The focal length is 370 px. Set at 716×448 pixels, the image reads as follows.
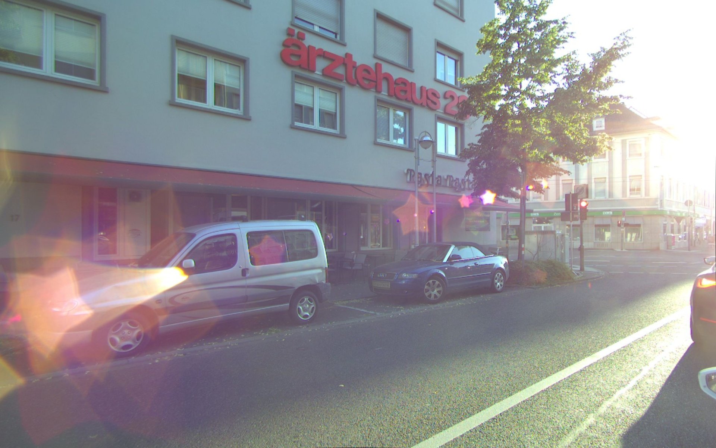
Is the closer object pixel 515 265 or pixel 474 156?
pixel 515 265

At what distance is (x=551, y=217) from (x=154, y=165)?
40.0 m

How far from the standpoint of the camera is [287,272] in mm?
6164

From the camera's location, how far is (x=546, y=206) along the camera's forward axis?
3978 cm

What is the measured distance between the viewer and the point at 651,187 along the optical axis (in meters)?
35.6

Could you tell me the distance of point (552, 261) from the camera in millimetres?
12259

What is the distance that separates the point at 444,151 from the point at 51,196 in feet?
44.4

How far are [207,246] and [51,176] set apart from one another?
111 inches

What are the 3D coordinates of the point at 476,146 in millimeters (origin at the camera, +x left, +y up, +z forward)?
(-4270, 2821, 13505)

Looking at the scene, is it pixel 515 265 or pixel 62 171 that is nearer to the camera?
pixel 62 171

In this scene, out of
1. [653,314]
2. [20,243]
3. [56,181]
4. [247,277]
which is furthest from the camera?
[20,243]

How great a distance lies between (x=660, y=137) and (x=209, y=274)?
46.4 metres

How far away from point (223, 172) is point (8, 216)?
4.35 metres

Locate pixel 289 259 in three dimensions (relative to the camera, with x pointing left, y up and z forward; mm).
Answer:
(1200, -530, 6235)

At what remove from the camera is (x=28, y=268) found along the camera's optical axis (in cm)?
749

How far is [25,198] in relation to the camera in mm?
7524

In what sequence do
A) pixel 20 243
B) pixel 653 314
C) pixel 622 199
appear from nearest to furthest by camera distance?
pixel 653 314 < pixel 20 243 < pixel 622 199

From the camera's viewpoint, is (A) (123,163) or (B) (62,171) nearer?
(B) (62,171)

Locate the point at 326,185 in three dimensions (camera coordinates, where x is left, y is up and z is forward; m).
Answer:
(1.05, 1.21, 11.25)

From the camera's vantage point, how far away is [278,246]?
617cm

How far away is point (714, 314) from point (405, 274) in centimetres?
501

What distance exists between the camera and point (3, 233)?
7.32 meters

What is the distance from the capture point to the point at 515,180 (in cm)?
1388
